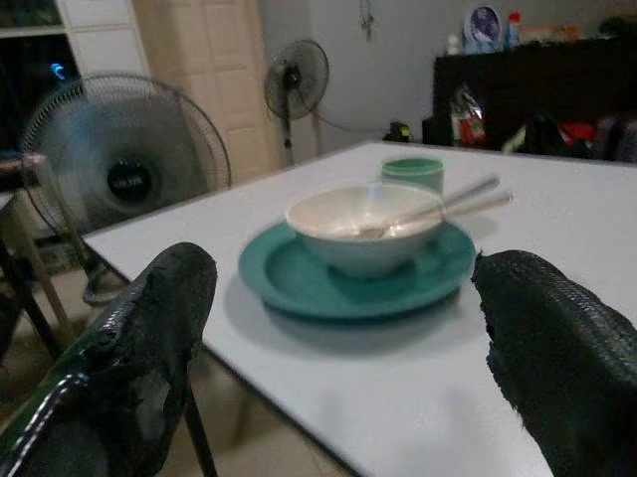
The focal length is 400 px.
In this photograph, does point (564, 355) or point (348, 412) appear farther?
point (348, 412)

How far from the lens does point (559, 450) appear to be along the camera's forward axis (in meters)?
0.073

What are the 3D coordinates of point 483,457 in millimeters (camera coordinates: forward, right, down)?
(217, 89, 121)

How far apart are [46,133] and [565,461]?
1047mm

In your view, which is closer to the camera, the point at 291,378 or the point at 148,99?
the point at 291,378

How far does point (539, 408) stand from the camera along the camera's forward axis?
7.7 centimetres

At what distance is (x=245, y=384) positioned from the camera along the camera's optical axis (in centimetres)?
29.5

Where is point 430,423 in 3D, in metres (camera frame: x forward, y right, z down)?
(0.241, 0.067, 0.114)

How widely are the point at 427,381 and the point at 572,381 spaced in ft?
0.720

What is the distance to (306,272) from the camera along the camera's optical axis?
0.399m

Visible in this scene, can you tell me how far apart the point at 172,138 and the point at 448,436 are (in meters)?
0.884

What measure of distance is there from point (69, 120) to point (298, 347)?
0.835 metres

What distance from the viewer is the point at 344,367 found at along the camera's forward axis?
0.956 feet

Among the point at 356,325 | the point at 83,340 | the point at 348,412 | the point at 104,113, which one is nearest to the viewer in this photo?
the point at 83,340

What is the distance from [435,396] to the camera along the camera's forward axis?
0.259m

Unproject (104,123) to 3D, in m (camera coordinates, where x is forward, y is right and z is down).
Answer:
(0.888, -0.473, -0.243)

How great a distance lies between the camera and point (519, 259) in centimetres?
8.5

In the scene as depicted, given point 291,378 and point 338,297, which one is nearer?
point 291,378

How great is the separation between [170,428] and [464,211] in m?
0.319

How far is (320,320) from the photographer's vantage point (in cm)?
34.0

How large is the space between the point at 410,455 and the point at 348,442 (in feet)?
0.117

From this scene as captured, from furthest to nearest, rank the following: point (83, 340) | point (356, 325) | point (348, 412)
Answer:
point (356, 325) > point (348, 412) > point (83, 340)

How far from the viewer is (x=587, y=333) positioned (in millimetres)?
65
